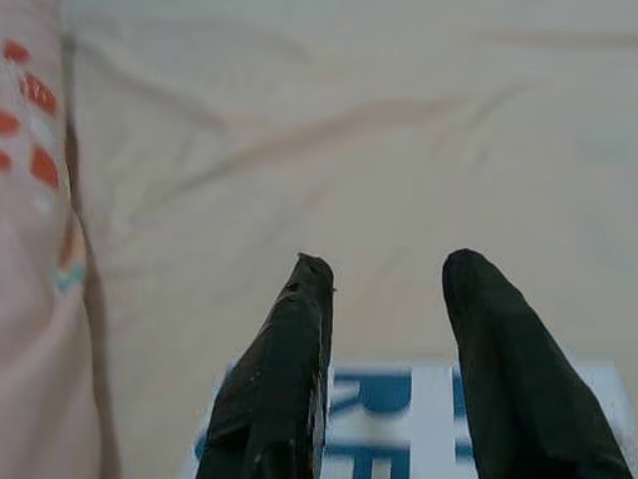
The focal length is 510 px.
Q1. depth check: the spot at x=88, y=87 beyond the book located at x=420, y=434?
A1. yes

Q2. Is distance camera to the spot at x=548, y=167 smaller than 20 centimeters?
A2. no

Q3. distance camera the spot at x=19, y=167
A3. 31.0 centimeters

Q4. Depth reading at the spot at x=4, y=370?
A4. 21.5 centimeters

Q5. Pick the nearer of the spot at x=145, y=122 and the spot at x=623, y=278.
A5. the spot at x=623, y=278

